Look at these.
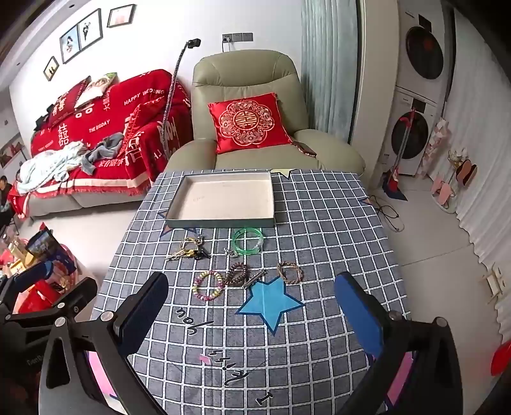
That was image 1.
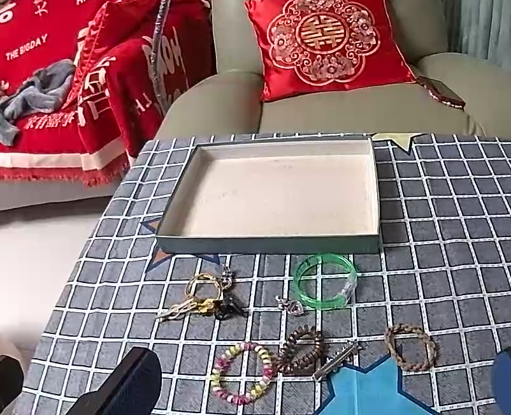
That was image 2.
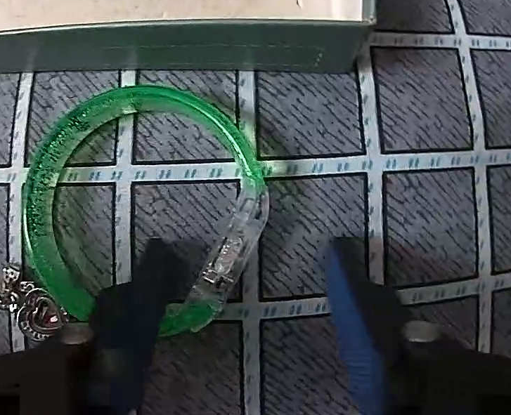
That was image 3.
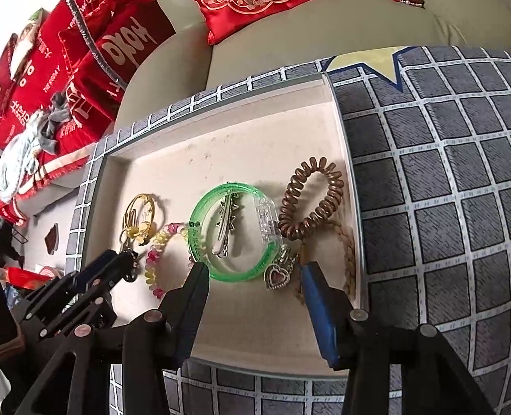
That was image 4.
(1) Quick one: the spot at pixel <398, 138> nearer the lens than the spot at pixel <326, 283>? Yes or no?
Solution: no
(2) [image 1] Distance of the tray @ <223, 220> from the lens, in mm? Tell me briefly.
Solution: 485 millimeters, roughly.
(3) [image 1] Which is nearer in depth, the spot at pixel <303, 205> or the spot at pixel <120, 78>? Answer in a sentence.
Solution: That would be the spot at pixel <303, 205>.
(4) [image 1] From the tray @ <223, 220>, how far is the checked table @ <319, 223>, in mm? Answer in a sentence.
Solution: I get 249 millimeters.
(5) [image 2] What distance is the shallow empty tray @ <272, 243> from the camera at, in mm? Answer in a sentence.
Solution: The shallow empty tray @ <272, 243> sits about 479 millimeters away.
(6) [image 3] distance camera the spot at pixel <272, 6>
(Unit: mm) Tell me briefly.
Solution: 125 millimeters or so.
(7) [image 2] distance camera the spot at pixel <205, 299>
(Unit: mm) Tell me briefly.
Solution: Roughly 461 millimeters.
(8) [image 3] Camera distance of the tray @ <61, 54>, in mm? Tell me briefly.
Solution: About 113 millimeters from the camera.
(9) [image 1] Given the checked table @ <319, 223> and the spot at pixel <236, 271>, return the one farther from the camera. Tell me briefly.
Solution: Farther: the checked table @ <319, 223>
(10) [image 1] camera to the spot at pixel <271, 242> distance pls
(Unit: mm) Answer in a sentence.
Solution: The spot at pixel <271, 242> sits about 467 millimeters away.
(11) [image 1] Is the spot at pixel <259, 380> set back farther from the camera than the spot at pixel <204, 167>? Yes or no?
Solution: no
